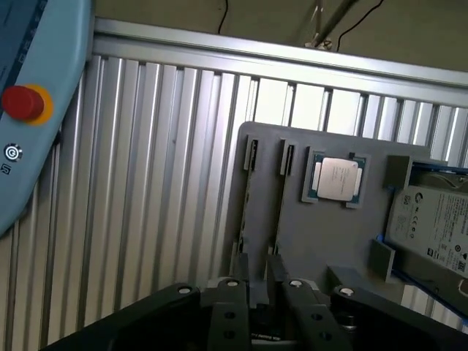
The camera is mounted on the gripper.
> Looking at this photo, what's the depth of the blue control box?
0.253 m
